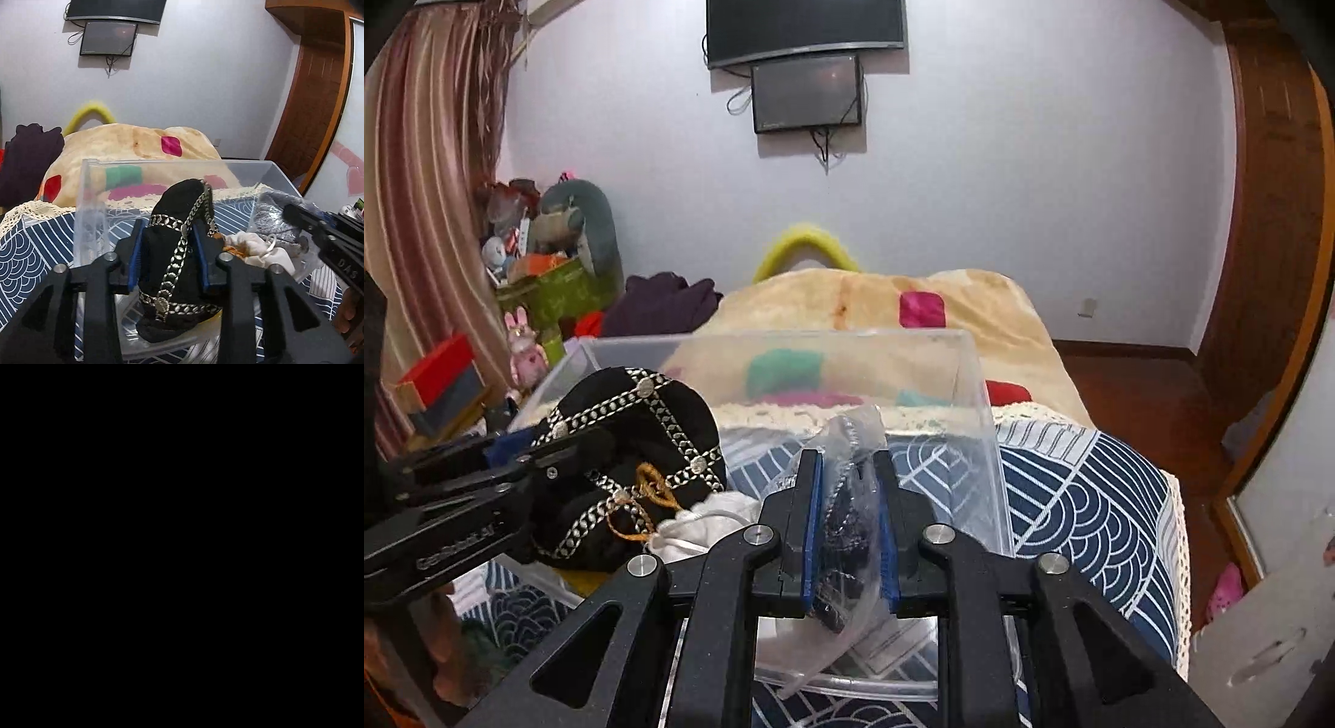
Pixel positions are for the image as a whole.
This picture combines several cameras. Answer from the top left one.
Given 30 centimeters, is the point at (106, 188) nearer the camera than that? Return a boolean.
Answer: true
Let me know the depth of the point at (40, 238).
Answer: around 13.6 centimeters
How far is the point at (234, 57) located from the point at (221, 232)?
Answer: around 172.5 centimeters
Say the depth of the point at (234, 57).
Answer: around 128.7 centimeters
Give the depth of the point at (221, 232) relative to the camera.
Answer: around 21.2 centimeters
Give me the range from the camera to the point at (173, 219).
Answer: around 10.8 centimeters
